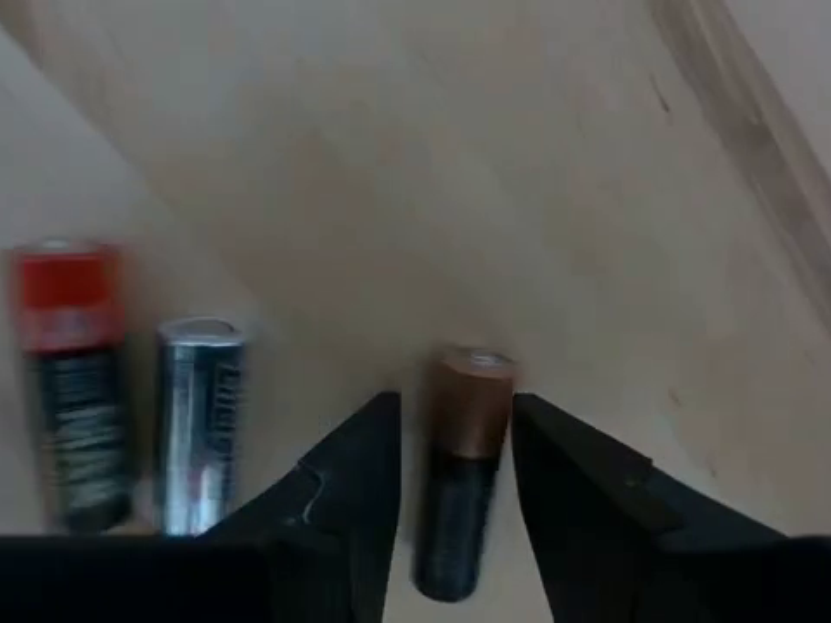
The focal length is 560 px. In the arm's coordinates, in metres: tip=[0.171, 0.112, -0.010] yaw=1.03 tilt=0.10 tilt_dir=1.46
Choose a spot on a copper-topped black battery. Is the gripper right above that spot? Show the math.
Copper-topped black battery: pixel (461, 454)
Going straight down, the gripper lands at: (460, 409)
Error right in the image ≈ -0.001 m
Error up in the image ≈ -0.005 m
Image right, in the arm's axes = (cos(yaw), sin(yaw)) = (cos(1.03), sin(1.03)) = (0.515, 0.857)
Image up, in the arm's axes = (-sin(yaw), cos(yaw)) = (-0.857, 0.515)
Move = error right * image right + error up * image up = -0.001 * (0.515, 0.857) + (-0.005) * (-0.857, 0.515) = (0.004, -0.003) m
Goal = tip + move = (0.171, 0.112) + (0.004, -0.003) = (0.175, 0.109) m
Distance to move = sqrt(0.004^2 + (-0.003)^2) = 0.005 m
Lined up (within 0.02 m)? 0.005 < 0.02, so yes
